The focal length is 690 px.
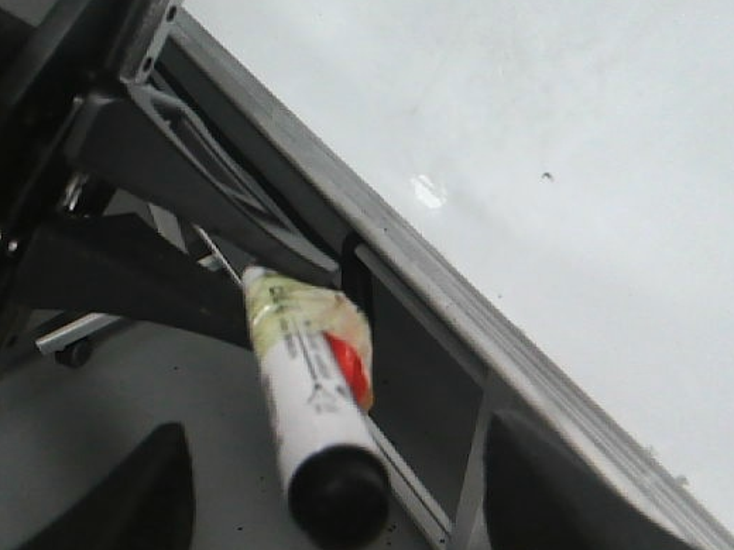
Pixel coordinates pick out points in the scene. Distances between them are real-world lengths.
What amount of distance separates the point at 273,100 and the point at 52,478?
1.05m

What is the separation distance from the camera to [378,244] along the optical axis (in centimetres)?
32.7

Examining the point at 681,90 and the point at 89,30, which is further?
the point at 681,90

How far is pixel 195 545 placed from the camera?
111.8 centimetres

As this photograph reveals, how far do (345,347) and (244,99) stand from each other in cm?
29.9

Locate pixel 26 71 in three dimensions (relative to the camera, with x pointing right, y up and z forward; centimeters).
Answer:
(-8.0, 4.8, 16.1)

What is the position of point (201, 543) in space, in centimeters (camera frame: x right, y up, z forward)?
(-27.1, -43.8, 111.9)

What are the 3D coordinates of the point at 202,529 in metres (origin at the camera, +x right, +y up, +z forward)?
(-0.272, -0.421, 1.134)

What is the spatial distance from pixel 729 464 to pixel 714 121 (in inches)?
4.68

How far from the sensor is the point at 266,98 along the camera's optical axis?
395 millimetres

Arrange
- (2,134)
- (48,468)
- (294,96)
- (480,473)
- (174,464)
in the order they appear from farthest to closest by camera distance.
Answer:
(48,468) > (480,473) > (294,96) > (2,134) > (174,464)

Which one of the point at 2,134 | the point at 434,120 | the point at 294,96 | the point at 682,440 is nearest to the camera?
the point at 2,134

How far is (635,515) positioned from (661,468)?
0.18 metres

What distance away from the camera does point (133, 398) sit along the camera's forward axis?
1.28 m

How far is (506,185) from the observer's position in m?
0.30

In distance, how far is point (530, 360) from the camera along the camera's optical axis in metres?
0.28

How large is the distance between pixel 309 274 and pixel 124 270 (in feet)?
0.15

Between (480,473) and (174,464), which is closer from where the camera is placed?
(174,464)

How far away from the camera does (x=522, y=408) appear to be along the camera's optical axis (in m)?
0.28

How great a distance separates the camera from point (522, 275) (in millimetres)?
288

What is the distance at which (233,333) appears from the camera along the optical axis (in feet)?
0.55

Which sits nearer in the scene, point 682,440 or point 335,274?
point 335,274

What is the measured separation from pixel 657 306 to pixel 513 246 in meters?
0.06
